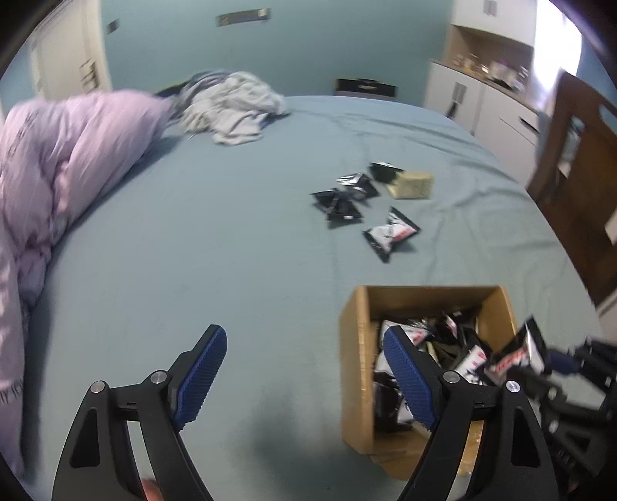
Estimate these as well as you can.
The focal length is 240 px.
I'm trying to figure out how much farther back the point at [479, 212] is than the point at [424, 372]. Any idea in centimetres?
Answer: 29.5
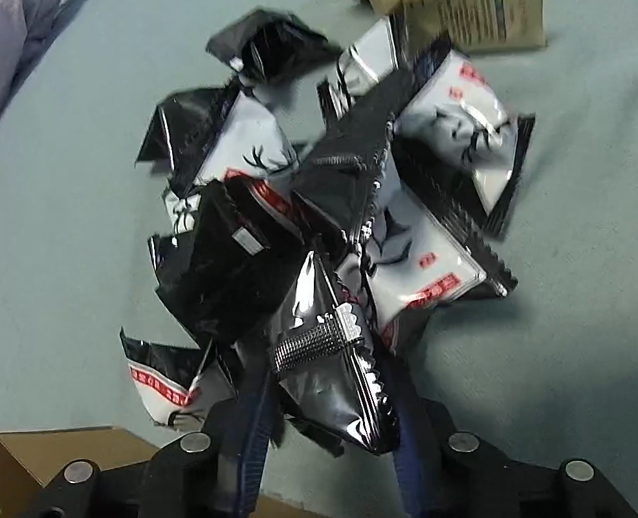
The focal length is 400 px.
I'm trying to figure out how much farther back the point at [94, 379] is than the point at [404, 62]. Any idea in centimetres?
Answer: 5.4
